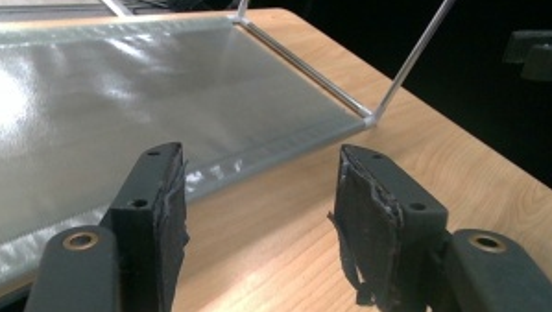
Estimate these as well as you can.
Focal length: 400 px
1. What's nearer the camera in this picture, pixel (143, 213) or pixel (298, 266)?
pixel (143, 213)
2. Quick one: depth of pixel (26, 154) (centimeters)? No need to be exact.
about 28 centimeters
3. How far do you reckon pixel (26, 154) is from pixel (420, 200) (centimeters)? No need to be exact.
about 29 centimeters
